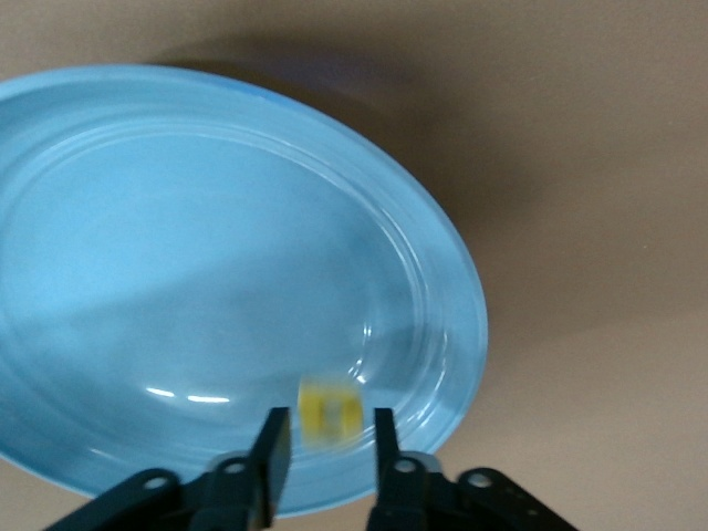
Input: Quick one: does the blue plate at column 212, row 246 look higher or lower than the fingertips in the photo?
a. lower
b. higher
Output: b
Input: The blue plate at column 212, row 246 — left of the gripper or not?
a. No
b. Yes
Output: b
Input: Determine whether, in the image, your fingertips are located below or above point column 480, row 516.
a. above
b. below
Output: a
